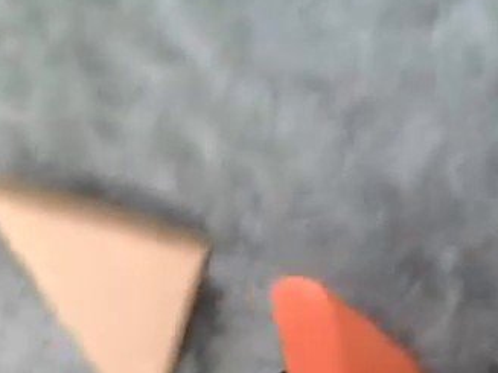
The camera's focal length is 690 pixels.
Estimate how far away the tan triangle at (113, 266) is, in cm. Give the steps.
Real size: about 2.3 cm
Edges: (54, 309), (176, 222)
Size in pixels = sqrt((176 - 54)^2 + (309 - 222)^2) = 150 px
Distance = focal length * real size / size in pixels = 690 * 2.3 / 150 = 10.6 cm
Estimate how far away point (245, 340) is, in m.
0.12
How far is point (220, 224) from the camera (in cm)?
10.9
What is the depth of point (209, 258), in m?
0.11
